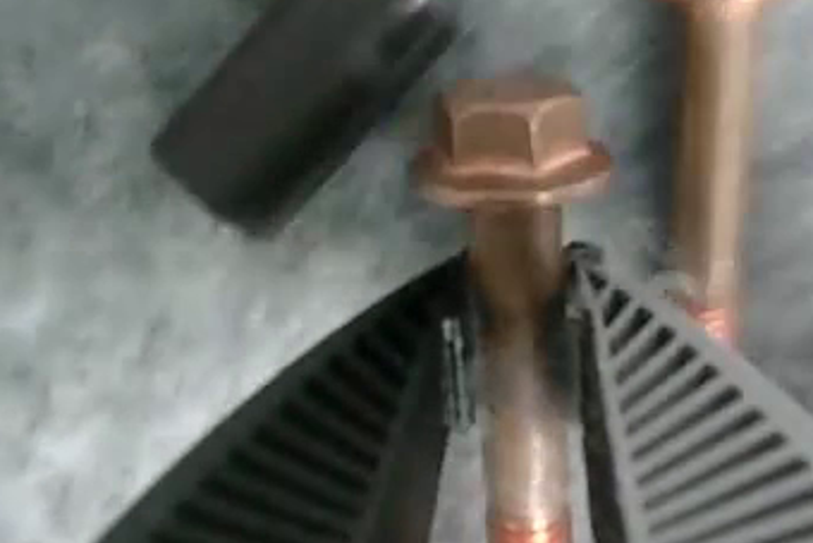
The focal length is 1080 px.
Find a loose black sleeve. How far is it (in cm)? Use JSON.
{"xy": [300, 80], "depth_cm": 11.5}
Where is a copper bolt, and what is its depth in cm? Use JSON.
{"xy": [508, 149], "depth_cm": 11.4}
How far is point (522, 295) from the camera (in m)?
0.120
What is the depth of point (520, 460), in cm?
12.5
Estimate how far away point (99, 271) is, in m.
0.127
